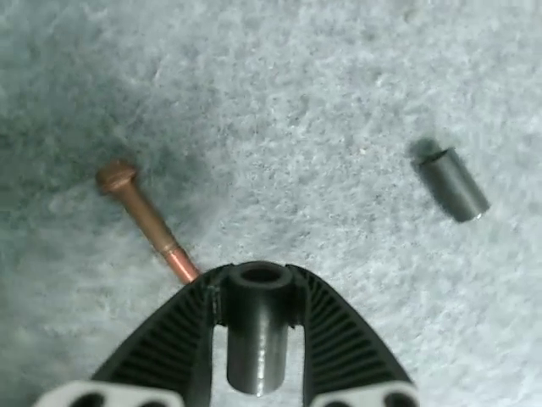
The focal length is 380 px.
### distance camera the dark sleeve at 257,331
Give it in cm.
Depth: 11.2 cm.

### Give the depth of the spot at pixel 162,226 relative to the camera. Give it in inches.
Looks like 7.0 in.

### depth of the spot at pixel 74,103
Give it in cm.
18.0 cm from the camera.

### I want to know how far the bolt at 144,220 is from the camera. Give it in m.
0.175 m or so.

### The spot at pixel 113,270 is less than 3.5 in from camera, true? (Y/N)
N

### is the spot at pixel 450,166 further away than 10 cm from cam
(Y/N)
Y

